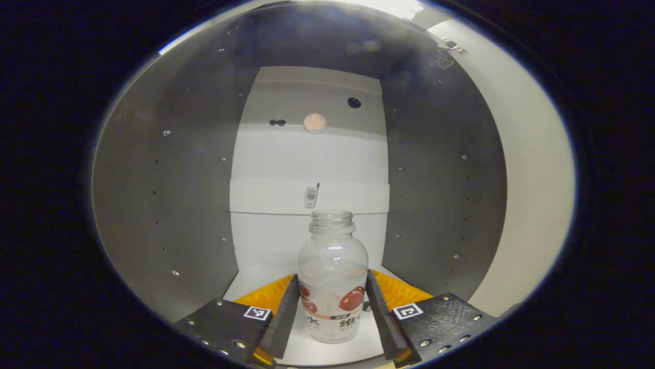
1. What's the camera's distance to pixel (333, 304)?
approximately 3.6 in
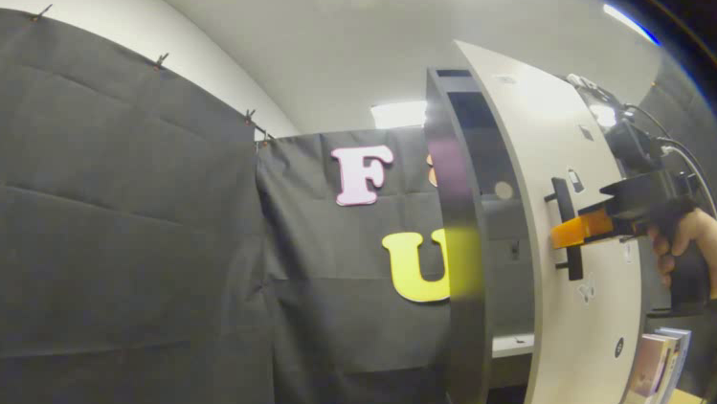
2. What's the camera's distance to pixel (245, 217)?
approximately 60.9 in
